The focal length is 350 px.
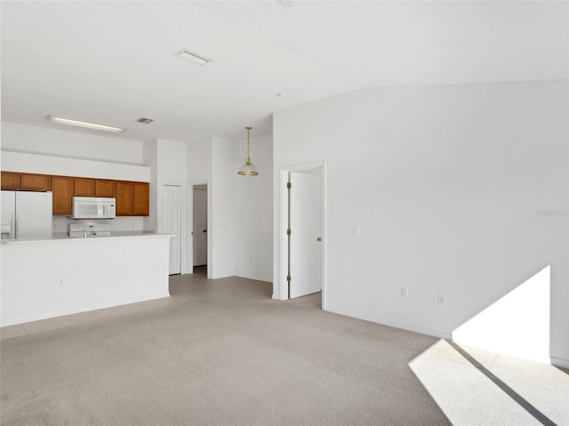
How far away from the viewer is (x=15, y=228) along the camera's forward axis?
576 centimetres

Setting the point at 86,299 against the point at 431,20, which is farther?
the point at 86,299

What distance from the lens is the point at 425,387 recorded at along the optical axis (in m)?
2.73

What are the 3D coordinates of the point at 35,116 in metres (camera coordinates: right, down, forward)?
(-4.11, -1.60, 5.78)

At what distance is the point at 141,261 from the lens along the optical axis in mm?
5507

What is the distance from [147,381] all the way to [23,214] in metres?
4.64

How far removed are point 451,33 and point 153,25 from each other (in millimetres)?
2427

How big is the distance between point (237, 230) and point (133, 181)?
244 cm

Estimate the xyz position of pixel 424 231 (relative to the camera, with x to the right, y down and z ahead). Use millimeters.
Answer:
(1583, 212, 3957)

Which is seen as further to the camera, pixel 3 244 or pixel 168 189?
pixel 168 189

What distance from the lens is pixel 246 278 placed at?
24.1ft

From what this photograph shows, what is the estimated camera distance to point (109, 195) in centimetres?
711

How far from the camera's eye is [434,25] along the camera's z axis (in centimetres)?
265

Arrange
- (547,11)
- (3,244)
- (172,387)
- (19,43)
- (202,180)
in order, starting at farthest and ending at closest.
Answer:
1. (202,180)
2. (3,244)
3. (19,43)
4. (172,387)
5. (547,11)

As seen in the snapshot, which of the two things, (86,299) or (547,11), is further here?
(86,299)

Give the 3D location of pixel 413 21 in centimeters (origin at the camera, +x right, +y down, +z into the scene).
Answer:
(98, -145, 265)

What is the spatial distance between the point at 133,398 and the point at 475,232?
3451 mm

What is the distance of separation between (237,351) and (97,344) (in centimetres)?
149

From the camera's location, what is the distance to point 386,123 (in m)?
4.27

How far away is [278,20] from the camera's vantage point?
9.23 ft

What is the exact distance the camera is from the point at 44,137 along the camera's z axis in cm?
660

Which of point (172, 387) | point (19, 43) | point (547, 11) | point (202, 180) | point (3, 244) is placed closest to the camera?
point (547, 11)

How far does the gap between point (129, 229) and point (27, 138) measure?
2536 millimetres
